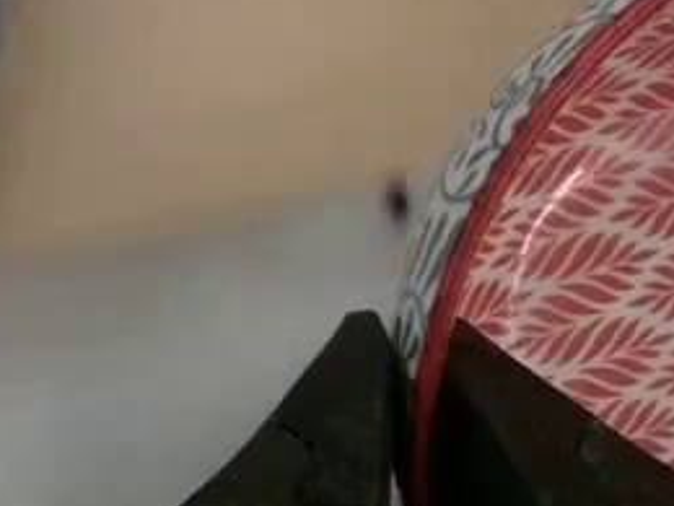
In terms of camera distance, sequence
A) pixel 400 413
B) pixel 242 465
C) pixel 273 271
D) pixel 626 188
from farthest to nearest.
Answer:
1. pixel 273 271
2. pixel 626 188
3. pixel 400 413
4. pixel 242 465

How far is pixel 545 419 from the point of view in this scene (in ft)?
0.251

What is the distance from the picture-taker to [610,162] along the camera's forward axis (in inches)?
4.72

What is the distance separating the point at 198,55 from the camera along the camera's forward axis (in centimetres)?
21.3

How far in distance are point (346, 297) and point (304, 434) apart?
0.317 metres

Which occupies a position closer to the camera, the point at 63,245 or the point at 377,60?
the point at 63,245

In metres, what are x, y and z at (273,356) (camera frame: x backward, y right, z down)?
(-0.368, -0.028, 0.045)

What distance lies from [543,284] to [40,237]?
0.120 m

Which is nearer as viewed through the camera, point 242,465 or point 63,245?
point 242,465

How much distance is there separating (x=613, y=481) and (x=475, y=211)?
34mm

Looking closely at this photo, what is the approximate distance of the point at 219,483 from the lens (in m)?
0.065

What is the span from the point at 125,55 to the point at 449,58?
95 millimetres

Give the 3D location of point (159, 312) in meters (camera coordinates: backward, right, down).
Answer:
(-0.341, -0.072, 0.024)

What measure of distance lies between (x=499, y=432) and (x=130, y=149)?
0.150 m

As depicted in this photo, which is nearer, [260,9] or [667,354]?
[667,354]

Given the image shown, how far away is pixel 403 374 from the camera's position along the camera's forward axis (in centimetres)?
9.2

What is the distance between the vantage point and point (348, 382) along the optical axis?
84mm

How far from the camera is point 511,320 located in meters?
0.121

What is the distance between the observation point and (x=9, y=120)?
192 mm

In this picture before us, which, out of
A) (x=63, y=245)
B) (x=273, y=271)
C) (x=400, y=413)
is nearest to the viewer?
(x=400, y=413)

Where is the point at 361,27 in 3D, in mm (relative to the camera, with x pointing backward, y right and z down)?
(-233, 7, -63)

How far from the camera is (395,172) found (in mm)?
230

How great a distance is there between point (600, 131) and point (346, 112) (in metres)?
0.117
